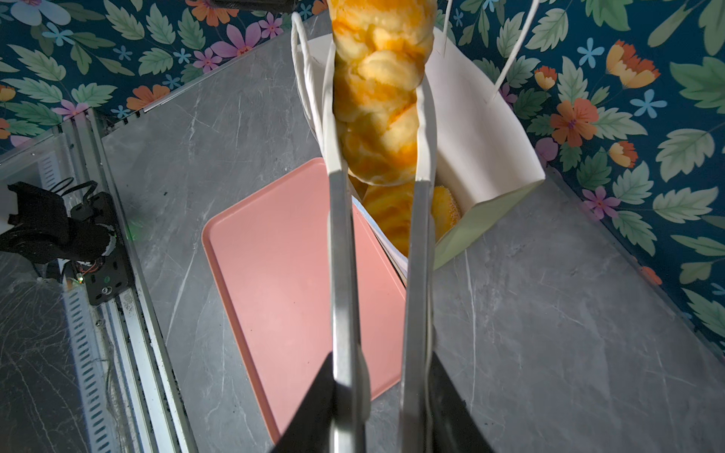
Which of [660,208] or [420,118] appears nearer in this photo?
[420,118]

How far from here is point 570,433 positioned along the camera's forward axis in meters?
0.355

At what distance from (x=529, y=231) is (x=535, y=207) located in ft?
0.144

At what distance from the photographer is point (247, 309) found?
42.5cm

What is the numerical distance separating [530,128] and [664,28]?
0.710ft

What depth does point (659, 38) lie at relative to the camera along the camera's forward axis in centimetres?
27.9

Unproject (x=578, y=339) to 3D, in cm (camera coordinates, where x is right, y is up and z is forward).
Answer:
(30.2, -17.3, 38.7)

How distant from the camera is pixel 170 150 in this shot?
529 millimetres

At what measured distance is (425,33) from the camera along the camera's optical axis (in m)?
0.127

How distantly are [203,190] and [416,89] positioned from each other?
1.695ft

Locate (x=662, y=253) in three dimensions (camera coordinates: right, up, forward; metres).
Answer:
(0.432, -0.050, 0.388)

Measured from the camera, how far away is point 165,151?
0.528m

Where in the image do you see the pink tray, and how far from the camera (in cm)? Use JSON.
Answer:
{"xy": [282, 275], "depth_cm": 43.7}

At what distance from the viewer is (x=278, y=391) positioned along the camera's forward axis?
0.388 m

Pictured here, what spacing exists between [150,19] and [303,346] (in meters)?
0.676

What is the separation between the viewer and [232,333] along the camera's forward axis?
1.375 feet

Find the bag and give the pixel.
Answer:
(483, 144)

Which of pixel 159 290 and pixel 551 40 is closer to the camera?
pixel 551 40

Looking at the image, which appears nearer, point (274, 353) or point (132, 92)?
point (274, 353)
